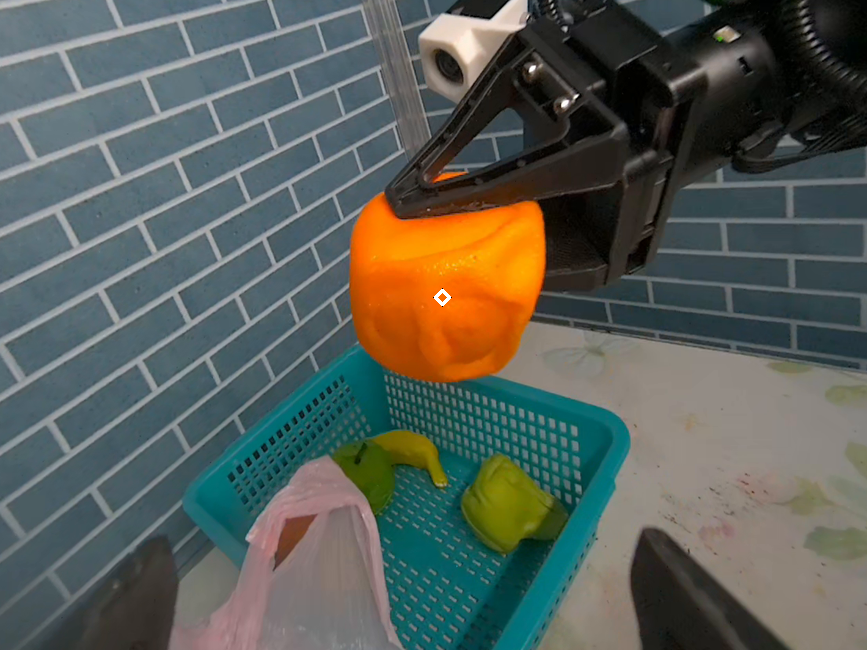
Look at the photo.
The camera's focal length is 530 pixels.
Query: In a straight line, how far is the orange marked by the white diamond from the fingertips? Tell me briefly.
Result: 8.8 cm away.
